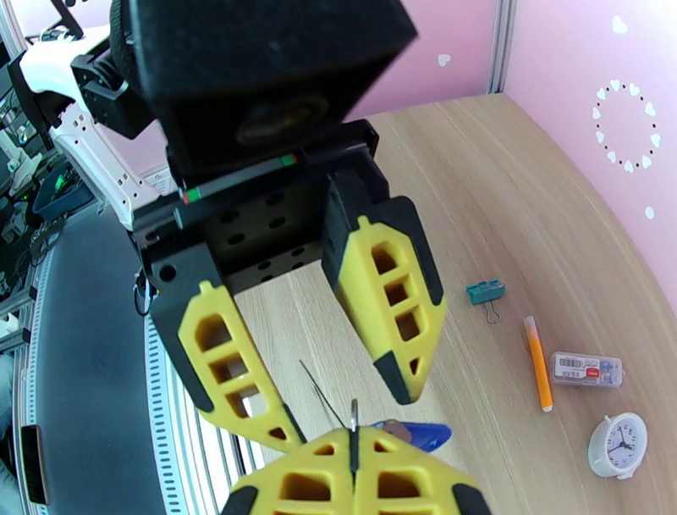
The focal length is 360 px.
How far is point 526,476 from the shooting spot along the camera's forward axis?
0.337m

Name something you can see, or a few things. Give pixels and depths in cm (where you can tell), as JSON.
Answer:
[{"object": "teal binder clip", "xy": [485, 294], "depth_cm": 46.6}, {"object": "blue key", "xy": [421, 436]}]

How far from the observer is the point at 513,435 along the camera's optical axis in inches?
14.54

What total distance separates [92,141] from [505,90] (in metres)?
0.923

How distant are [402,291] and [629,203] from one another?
64.3 centimetres

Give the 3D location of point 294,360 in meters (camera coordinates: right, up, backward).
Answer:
(-0.072, -0.121, -0.455)

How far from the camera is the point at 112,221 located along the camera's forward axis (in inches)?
25.23

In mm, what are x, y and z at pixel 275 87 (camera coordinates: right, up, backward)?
(-10, 24, -42)

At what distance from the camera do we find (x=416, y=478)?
69 millimetres

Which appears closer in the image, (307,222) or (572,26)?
(307,222)

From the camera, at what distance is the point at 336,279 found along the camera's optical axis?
0.136 m

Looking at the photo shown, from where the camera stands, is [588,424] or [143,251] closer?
[143,251]

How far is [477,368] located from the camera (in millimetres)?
423

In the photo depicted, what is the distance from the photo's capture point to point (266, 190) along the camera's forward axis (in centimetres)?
11.5

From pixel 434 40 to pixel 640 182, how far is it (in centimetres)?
54.1

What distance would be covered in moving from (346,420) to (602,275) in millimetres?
457

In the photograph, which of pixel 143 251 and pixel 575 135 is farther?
pixel 575 135

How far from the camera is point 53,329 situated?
0.509 meters
